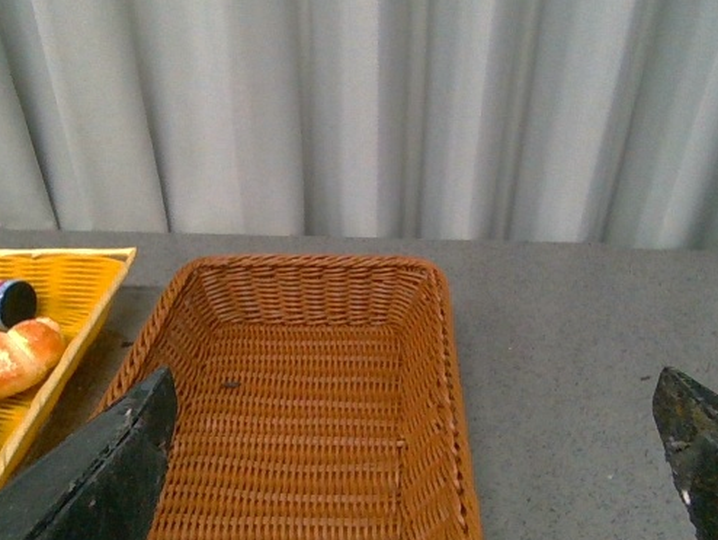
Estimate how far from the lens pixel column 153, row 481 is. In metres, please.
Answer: About 0.091 metres
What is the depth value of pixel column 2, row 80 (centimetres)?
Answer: About 62.9 centimetres
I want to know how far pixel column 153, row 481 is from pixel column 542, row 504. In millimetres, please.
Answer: About 369 millimetres
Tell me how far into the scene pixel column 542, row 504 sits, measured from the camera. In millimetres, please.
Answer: About 399 millimetres
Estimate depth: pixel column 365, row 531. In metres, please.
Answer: About 0.371 metres
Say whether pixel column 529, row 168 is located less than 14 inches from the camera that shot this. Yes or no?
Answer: No
